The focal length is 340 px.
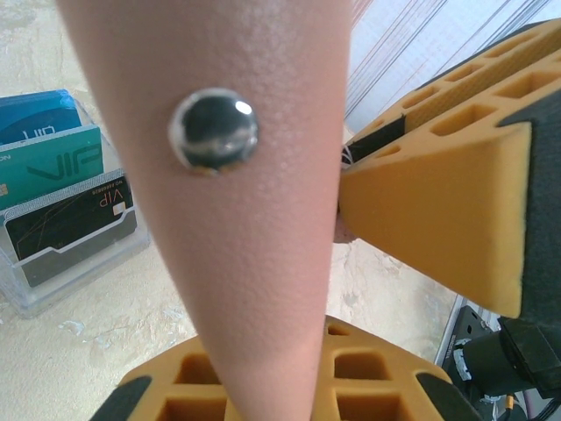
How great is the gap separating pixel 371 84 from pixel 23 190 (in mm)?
618

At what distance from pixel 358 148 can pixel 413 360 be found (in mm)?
52

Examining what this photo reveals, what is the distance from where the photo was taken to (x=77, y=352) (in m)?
0.228

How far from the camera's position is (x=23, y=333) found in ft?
0.716

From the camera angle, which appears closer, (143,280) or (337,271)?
(143,280)

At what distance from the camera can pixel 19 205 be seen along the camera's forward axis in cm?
21.1

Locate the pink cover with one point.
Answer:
[255, 218]

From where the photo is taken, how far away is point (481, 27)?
0.547 meters

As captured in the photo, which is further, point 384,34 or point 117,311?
point 384,34

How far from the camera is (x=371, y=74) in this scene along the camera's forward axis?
2.194ft

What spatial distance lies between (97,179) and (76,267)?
0.069 m

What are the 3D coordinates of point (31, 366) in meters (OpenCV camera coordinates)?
(-0.153, 0.099, 0.211)

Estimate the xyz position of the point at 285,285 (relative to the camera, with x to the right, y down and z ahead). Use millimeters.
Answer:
(1, 11, 50)

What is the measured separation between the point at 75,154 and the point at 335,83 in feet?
0.861

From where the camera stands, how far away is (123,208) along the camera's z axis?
0.894ft

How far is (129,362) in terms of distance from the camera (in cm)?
24.0

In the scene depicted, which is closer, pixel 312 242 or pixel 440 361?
pixel 312 242

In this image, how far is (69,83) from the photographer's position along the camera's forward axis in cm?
36.0
